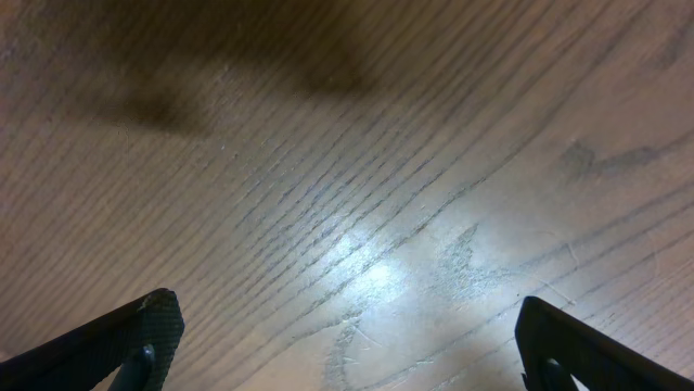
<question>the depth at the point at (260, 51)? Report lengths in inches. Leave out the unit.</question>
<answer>5.2</answer>
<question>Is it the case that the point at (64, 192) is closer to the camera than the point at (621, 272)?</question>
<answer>yes</answer>
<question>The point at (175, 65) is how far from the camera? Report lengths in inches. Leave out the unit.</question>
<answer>5.2</answer>
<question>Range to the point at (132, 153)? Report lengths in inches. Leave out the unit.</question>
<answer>5.6</answer>
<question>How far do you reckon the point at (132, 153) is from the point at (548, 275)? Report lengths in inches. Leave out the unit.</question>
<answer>7.9</answer>
